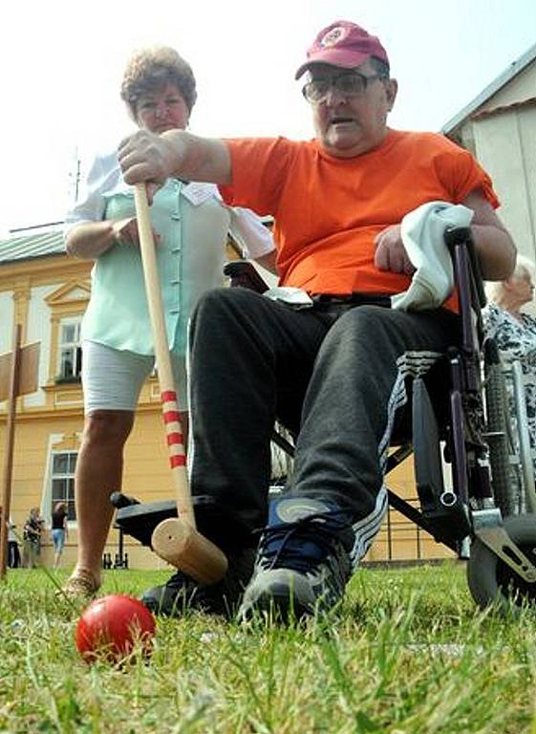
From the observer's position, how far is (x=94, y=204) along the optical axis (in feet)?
10.0

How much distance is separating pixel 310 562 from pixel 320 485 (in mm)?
136

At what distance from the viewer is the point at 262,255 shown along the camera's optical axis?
3.16 meters

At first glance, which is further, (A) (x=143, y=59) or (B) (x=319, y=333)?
(A) (x=143, y=59)

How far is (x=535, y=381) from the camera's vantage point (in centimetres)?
399

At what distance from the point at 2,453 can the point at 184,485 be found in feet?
68.2

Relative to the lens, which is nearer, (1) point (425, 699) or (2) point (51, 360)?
(1) point (425, 699)

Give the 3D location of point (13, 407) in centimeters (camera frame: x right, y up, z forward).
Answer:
(-133, -21, 493)

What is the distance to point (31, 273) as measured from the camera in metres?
21.0

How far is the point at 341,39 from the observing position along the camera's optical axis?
2359 mm

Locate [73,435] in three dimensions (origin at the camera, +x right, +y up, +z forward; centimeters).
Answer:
(-402, -141, 1947)

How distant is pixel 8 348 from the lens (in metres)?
20.8

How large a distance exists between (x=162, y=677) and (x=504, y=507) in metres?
1.27

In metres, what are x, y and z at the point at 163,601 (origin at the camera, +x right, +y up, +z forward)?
(-0.21, -0.47, 1.88)

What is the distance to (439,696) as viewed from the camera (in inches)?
31.7

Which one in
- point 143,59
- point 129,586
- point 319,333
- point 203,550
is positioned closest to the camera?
point 203,550

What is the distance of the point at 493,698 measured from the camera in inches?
33.2

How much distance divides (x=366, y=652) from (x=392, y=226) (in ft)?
4.59

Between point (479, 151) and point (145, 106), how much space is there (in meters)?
10.4

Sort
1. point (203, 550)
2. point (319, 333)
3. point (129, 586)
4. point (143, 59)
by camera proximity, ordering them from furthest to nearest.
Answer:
point (129, 586), point (143, 59), point (319, 333), point (203, 550)

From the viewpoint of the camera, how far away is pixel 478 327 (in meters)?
2.18

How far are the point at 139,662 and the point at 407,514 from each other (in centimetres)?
124

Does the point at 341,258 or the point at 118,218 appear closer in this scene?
the point at 341,258
